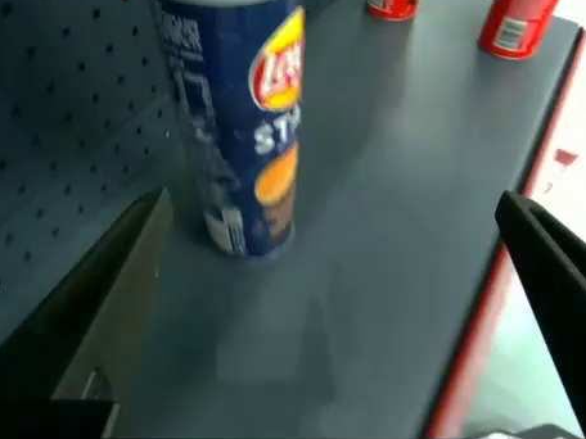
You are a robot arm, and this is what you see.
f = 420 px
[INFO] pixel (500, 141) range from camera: 39.4 centimeters
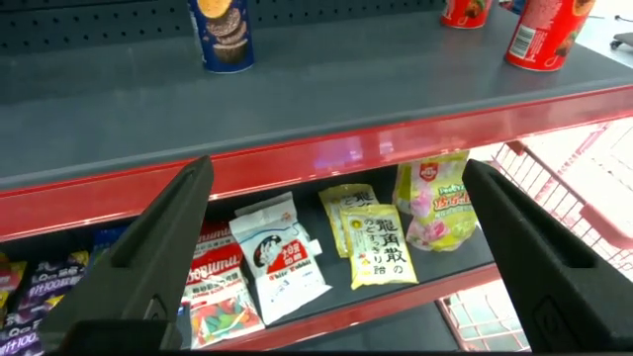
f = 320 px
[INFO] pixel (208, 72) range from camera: 39.6 centimeters
